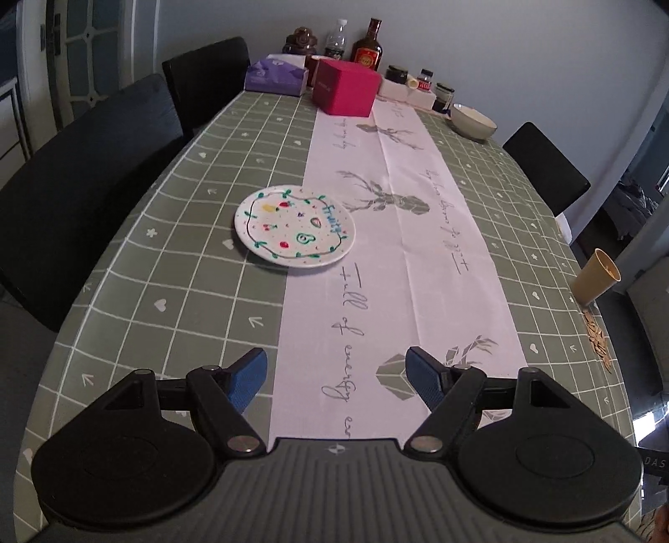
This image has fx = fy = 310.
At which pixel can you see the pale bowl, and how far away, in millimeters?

x=472, y=121, 731 millimetres

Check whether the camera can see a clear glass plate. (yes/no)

No

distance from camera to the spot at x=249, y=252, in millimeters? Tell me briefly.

338 millimetres or so.

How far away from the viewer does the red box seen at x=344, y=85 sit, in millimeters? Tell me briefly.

Estimated at 593 millimetres.

